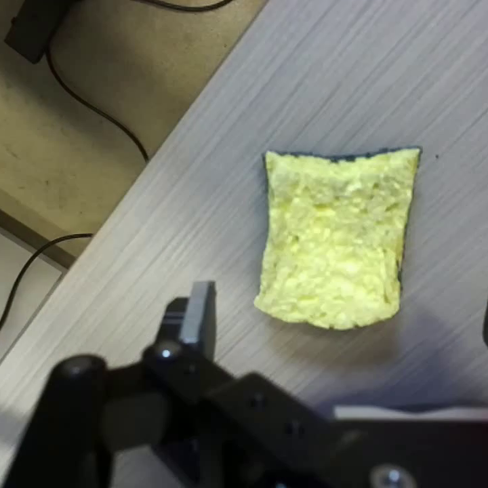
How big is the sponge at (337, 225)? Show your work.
True size ≈ 6.3 cm
Opposite edges: (330, 327), (342, 158)
Size in the image = √((342 - 330)² + (327 - 158)²) = 169 px
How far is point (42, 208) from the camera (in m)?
1.261
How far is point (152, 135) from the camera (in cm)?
117.8
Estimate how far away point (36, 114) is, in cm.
115.4
